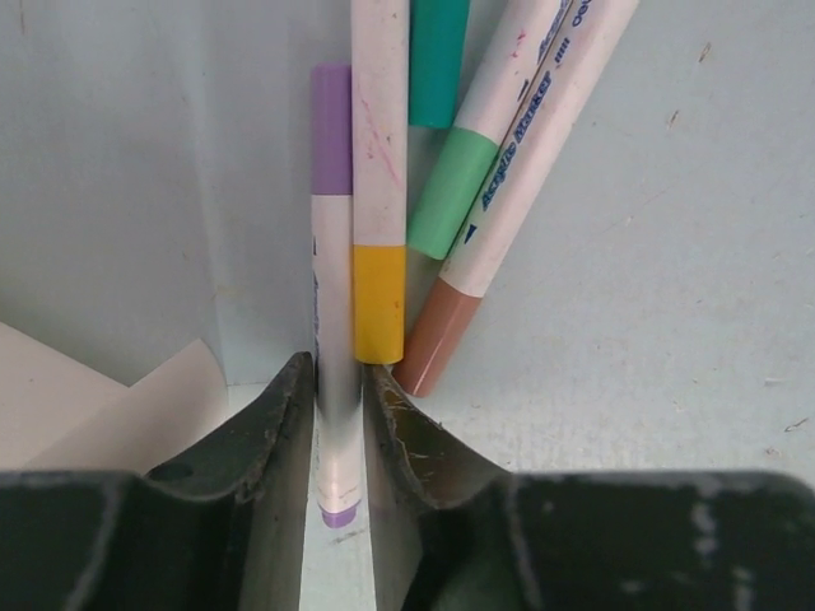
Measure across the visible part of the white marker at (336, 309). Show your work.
Physical span ≈ 12.1 cm
Edge pixels: (332, 64), (340, 526)
Apparent span = √((340 − 332)² + (526 − 64)²) = 462 px
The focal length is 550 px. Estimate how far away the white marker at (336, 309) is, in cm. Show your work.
Distance = focal length × physical span ÷ apparent span = 550 × 12.1 ÷ 462 = 14.4 cm
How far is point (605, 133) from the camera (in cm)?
13.0
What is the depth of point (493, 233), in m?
0.131
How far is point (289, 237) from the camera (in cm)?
14.7
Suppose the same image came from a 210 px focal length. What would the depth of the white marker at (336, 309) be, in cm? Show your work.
Distance = focal length × physical span ÷ apparent span = 210 × 12.1 ÷ 462 = 5.5 cm
